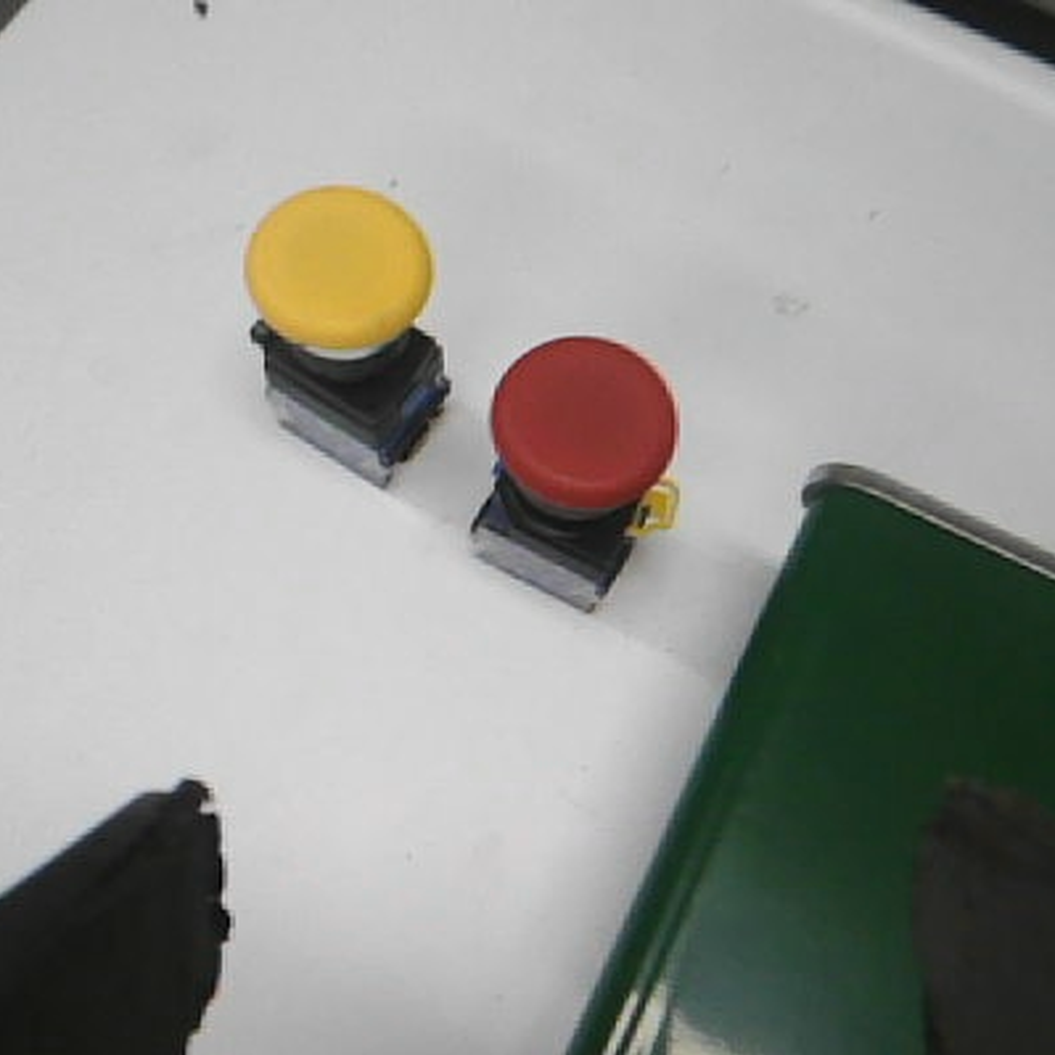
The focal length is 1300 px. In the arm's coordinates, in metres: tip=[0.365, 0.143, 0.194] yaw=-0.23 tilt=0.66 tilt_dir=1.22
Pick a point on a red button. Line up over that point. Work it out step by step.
Red button: at (583, 411)
Where the gripper would land: (465, 963)
Error right in the picture ≈ 0.014 m
Error up in the picture ≈ 0.108 m
Picture right, in the arm's axes = (cos(yaw), sin(yaw)) = (cos(-0.23), sin(-0.23)) = (0.974, -0.228)
Picture up, in the arm's axes = (-sin(yaw), cos(yaw)) = (0.228, 0.974)
Move = error right · picture right + error up · picture up = 0.014 · (0.974, -0.228) + 0.108 · (0.228, 0.974) = (0.038, 0.102) m
New position = tip + move = (0.365, 0.143) + (0.038, 0.102) = (0.403, 0.245) m
Distance to move = √(0.038² + 0.102²) = 0.109 m
Lined up already (within 0.02 m)? 0.109 ≥ 0.02, so no
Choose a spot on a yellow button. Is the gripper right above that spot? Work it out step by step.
Yellow button: at (337, 263)
Where the gripper would land: (465, 963)
Error right in the picture ≈ -0.037 m
Error up in the picture ≈ 0.138 m
Picture right, in the arm's axes = (cos(yaw), sin(yaw)) = (cos(-0.23), sin(-0.23)) = (0.974, -0.228)
Picture up, in the arm's axes = (-sin(yaw), cos(yaw)) = (0.228, 0.974)
Move = error right · picture right + error up · picture up = -0.037 · (0.974, -0.228) + 0.138 · (0.228, 0.974) = (-0.005, 0.143) m
New position = tip + move = (0.365, 0.143) + (-0.005, 0.143) = (0.360, 0.286) m
Distance to move = √((-0.005)² + 0.143²) = 0.143 m
Lined up (within 0.02 m)? 0.143 ≥ 0.02, so no
